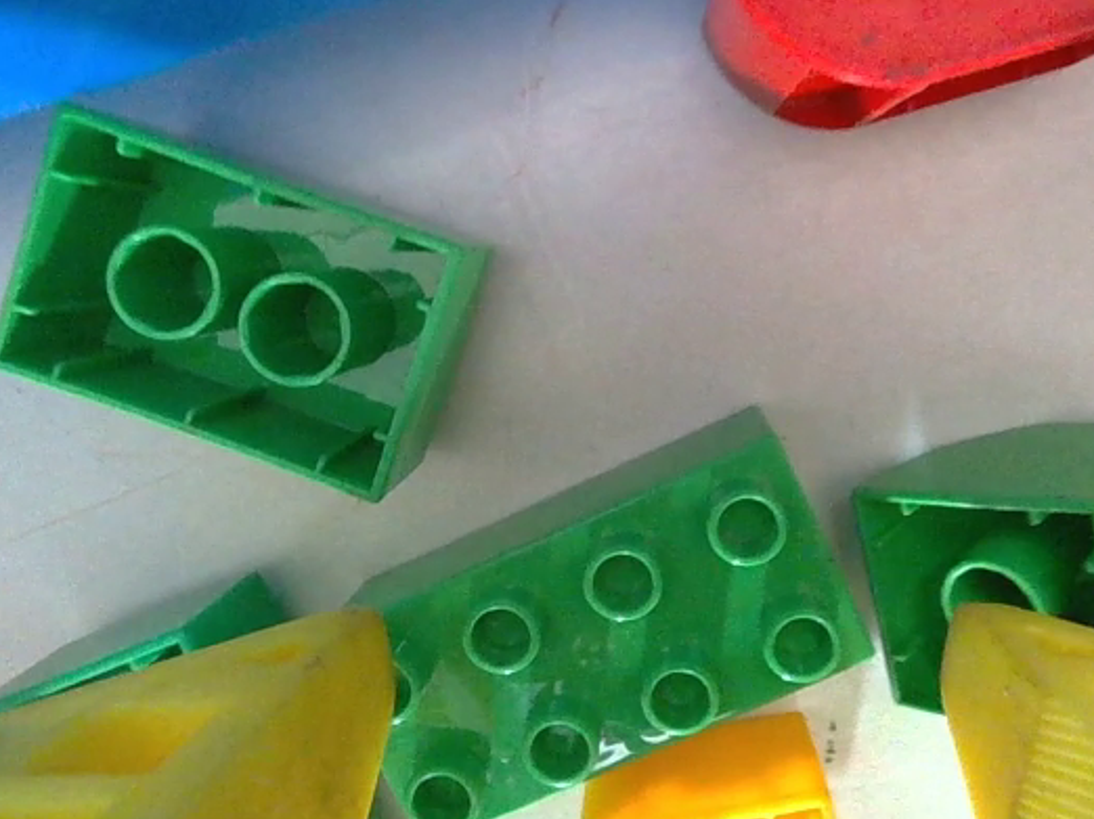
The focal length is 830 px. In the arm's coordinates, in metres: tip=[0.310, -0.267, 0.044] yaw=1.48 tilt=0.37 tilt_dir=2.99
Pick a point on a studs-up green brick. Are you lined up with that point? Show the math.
Studs-up green brick: pixel (610, 648)
Going straight down, the gripper lands at: (665, 626)
Offset right in the picture ≈ -0.007 m
Offset up in the picture ≈ -0.003 m
Picture right, in the arm's axes = (cos(yaw), sin(yaw)) = (cos(1.48), sin(1.48)) = (0.091, 0.996)
Picture up, in the arm's axes = (-sin(yaw), cos(yaw)) = (-0.996, 0.091)
Move = offset right × picture right + offset up × picture up = -0.007 × (0.091, 0.996) + (-0.003) × (-0.996, 0.091) = (0.002, -0.007) m
New position = tip + move = (0.310, -0.267) + (0.002, -0.007) = (0.312, -0.274) m
Length of the move = √(0.002² + (-0.007)²) = 0.007 m
Lined up (within 0.02 m)? 0.007 < 0.02, so yes
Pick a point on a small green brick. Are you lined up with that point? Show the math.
Small green brick: pixel (1030, 554)
Going straight down, the gripper lands at: (665, 626)
Offset right in the picture ≈ 0.042 m
Offset up in the picture ≈ 0.010 m
Picture right, in the arm's axes = (cos(yaw), sin(yaw)) = (cos(1.48), sin(1.48)) = (0.091, 0.996)
Picture up, in the arm's axes = (-sin(yaw), cos(yaw)) = (-0.996, 0.091)
Move = offset right × picture right + offset up × picture up = 0.042 × (0.091, 0.996) + 0.010 × (-0.996, 0.091) = (-0.006, 0.043) m
New position = tip + move = (0.310, -0.267) + (-0.006, 0.043) = (0.304, -0.224) m
Length of the move = √((-0.006)² + 0.043²) = 0.043 m
Lined up (within 0.02 m)? 0.043 ≥ 0.02, so no
